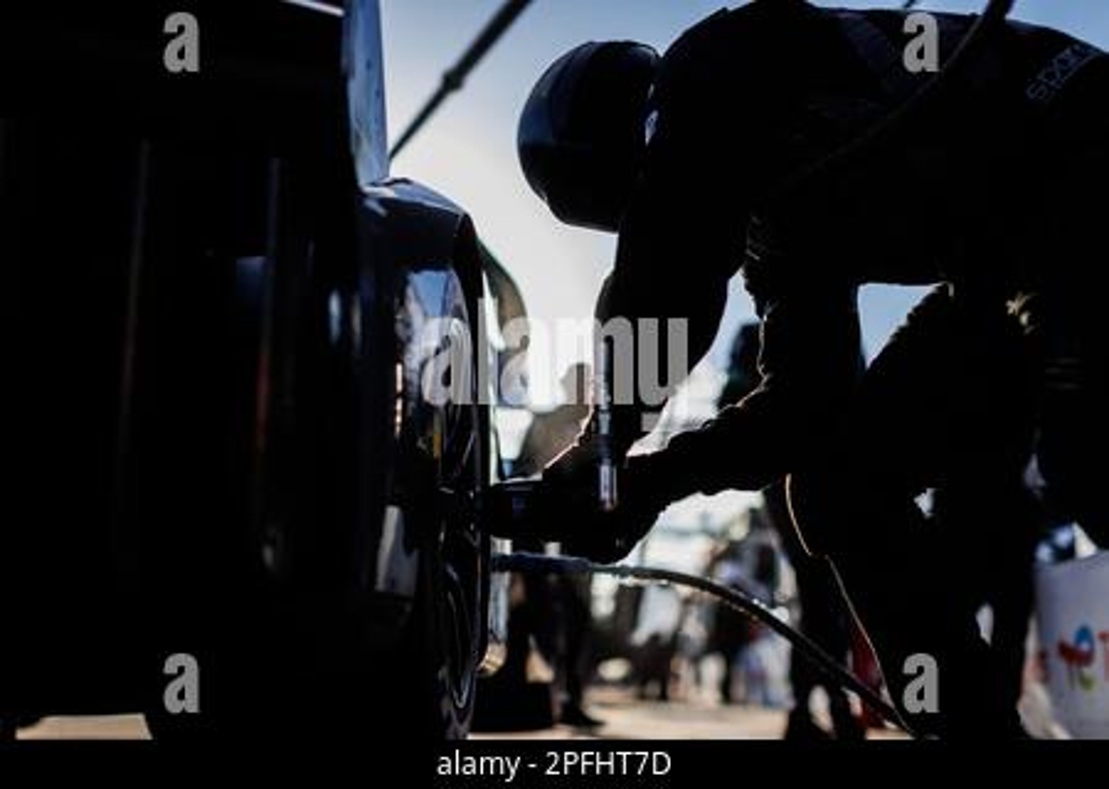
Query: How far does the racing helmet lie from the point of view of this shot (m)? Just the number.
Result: 2.45
